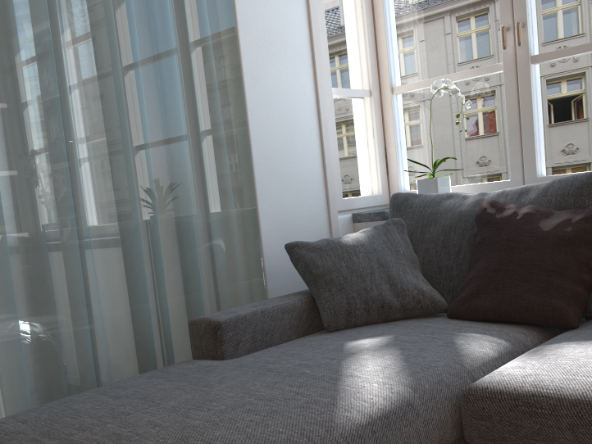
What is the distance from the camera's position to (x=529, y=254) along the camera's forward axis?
2.35m

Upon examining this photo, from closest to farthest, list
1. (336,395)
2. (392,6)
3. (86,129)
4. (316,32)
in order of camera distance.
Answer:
(336,395) < (86,129) < (316,32) < (392,6)

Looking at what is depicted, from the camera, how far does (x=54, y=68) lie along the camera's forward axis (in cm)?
231

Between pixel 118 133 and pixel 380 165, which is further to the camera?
pixel 380 165

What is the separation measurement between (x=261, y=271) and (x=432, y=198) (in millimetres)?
733

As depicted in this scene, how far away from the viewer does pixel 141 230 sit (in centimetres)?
251

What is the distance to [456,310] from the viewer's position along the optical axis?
2446 mm

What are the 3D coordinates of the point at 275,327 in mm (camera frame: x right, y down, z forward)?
(-69, 360, 2457)

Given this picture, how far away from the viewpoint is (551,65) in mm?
59194

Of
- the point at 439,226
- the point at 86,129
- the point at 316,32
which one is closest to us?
the point at 86,129

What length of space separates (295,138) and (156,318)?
1.06m

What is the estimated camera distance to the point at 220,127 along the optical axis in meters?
2.83

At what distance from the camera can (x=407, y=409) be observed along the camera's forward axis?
5.44 feet

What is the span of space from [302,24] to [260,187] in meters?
0.78

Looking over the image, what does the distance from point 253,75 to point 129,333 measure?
118 centimetres

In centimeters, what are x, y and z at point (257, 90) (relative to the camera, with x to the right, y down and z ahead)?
(-16, -53, 300)

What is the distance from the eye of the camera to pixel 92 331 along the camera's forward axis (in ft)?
7.65

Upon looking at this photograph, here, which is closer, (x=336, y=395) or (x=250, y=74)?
(x=336, y=395)

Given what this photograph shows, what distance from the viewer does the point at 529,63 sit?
3.16 m

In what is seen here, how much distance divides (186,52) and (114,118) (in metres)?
0.43

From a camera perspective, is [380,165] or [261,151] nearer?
[261,151]

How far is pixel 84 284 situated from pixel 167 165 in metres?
0.55

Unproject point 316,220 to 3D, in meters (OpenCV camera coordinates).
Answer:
(0.09, 0.00, 3.23)
